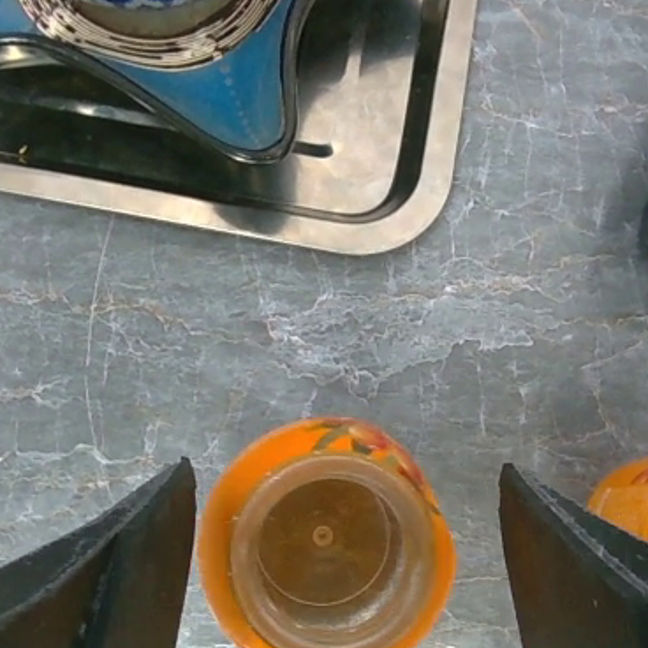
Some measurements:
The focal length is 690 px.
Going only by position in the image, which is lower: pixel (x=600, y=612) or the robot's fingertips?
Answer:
Pixel (x=600, y=612)
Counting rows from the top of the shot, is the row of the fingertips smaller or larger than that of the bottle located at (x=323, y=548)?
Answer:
Smaller
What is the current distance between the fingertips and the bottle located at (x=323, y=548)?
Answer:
Approximately 17 millimetres
